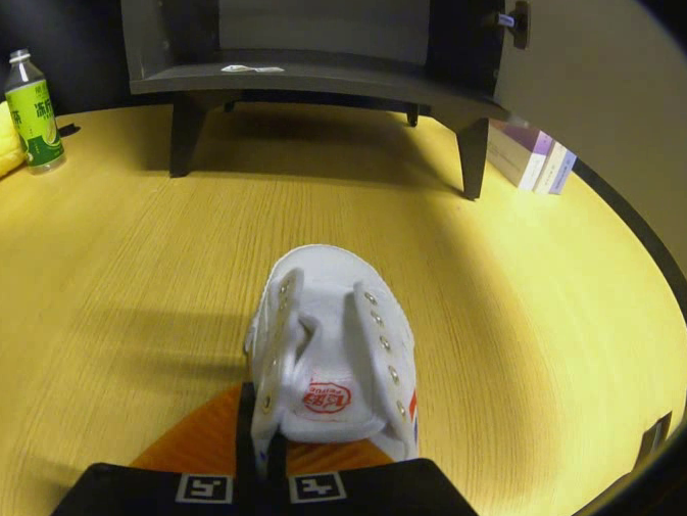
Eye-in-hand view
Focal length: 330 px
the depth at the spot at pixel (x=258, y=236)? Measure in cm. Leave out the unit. 27.9
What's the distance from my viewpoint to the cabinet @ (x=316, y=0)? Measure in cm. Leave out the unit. 37.2
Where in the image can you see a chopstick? Not in view
